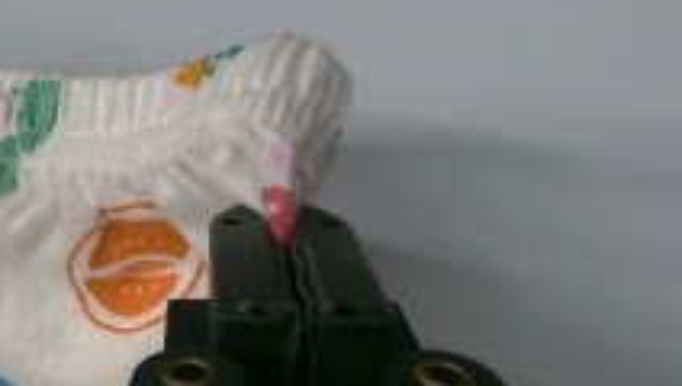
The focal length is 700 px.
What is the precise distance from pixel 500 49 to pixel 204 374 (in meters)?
0.137

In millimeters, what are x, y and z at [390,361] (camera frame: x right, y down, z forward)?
(5, 17, 74)

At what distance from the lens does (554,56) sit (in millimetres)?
176

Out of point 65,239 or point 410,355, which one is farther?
point 65,239

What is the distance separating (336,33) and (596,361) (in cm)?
11.5

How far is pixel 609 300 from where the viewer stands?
0.139m

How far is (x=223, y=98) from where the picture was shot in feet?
0.391

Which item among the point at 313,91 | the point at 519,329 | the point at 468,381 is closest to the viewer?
the point at 468,381

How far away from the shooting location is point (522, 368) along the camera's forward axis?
5.38 inches

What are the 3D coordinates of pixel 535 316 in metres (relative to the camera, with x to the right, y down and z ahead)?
(0.036, 0.024, 0.142)

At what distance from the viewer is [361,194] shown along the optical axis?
0.562ft

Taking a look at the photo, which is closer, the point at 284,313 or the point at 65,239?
the point at 284,313

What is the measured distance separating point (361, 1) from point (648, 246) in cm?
10.7

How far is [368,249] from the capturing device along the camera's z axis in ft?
0.532

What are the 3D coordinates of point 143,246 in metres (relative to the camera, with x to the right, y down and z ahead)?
(-0.036, 0.010, 0.125)

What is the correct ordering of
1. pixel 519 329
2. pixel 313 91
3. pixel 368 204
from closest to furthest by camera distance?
pixel 313 91 < pixel 519 329 < pixel 368 204

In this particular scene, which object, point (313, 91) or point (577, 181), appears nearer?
point (313, 91)

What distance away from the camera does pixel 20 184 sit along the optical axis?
0.429ft

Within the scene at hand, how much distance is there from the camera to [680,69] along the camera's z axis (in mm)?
163

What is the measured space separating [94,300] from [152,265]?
0.52 inches

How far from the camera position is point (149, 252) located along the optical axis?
124mm

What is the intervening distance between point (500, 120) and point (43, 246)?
10.6 centimetres
